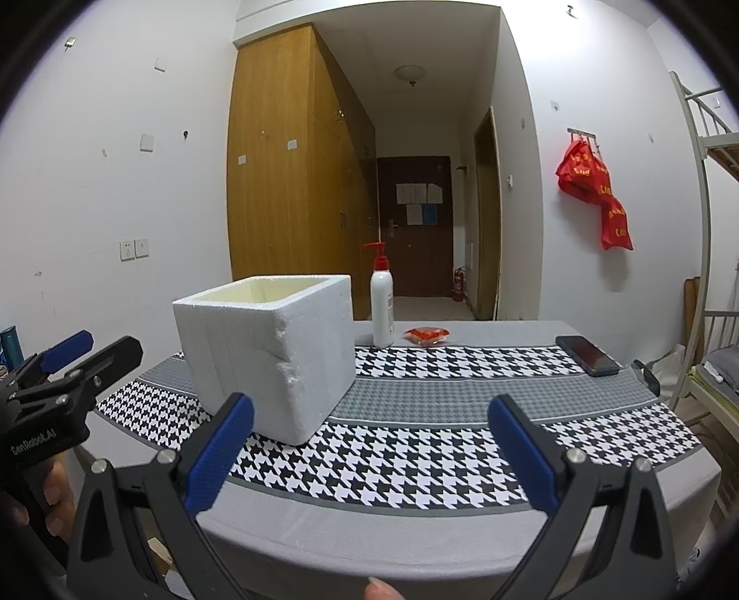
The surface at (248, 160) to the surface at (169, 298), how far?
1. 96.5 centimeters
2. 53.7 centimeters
1.
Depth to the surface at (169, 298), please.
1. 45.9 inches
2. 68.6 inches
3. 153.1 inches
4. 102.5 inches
1.
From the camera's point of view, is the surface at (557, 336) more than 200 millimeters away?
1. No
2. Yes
2.
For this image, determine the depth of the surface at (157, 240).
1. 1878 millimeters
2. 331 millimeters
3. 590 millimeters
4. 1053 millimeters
4.
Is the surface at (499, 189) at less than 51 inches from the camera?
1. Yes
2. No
2.
